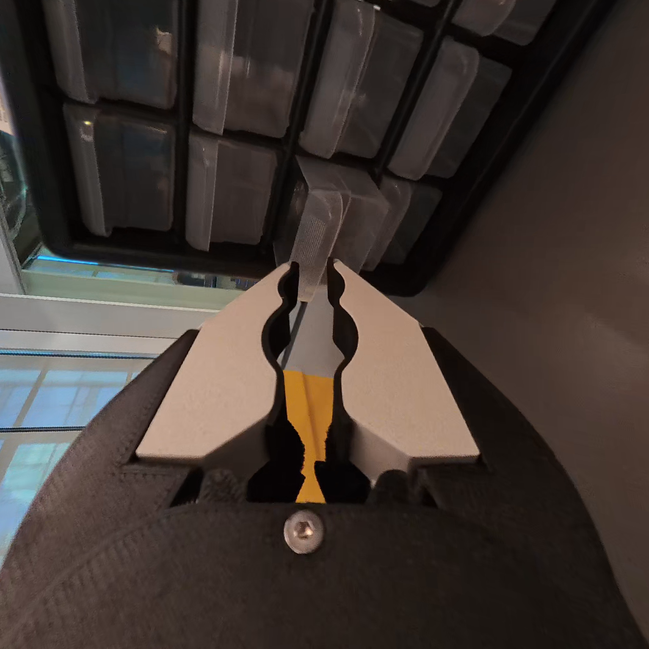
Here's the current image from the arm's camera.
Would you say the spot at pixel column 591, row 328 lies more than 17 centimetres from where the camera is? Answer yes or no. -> No.
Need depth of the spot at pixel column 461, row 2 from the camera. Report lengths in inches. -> 4.7 inches.
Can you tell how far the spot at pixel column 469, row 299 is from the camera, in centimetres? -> 19.2 centimetres.
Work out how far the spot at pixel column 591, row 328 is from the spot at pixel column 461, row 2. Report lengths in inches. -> 5.2 inches.
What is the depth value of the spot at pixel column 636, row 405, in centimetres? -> 12.1 centimetres.
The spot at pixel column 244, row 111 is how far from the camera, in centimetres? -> 13.1 centimetres.
